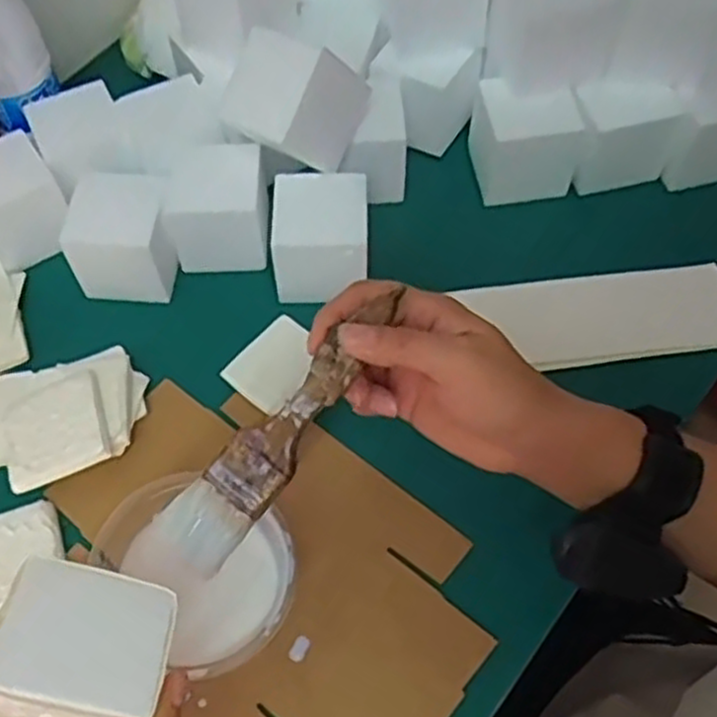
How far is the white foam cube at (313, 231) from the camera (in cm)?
56.2
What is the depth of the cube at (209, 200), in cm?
57.7
